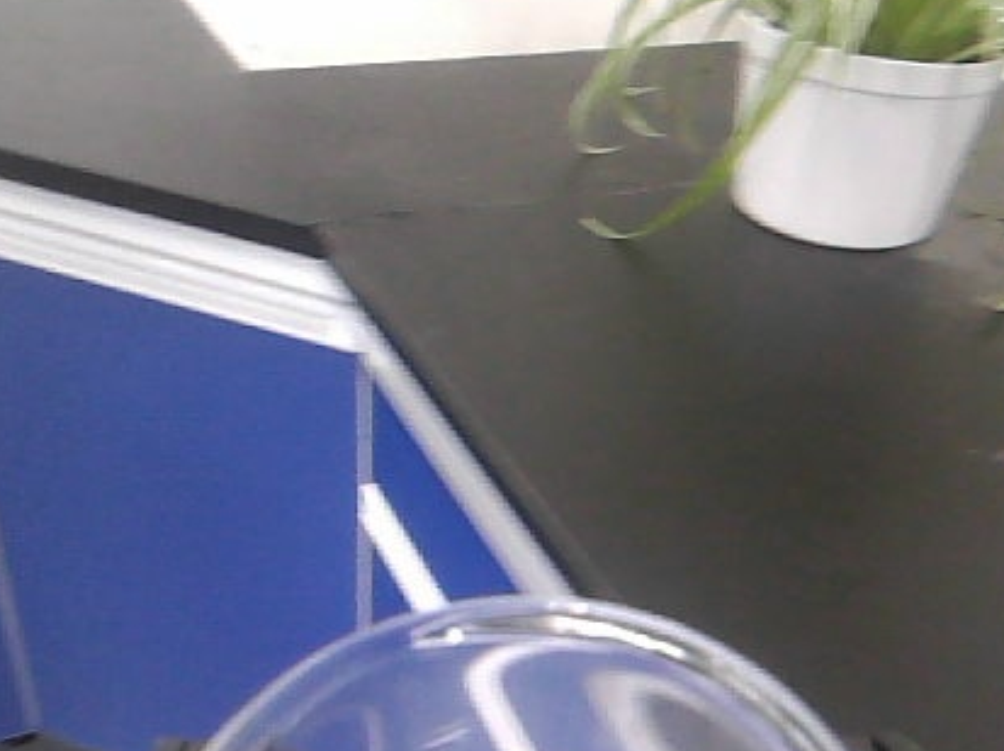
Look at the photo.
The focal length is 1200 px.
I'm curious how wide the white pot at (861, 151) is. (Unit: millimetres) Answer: Just about 128 mm.
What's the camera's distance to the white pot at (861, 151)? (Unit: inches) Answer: Somewhere near 30.6 in.
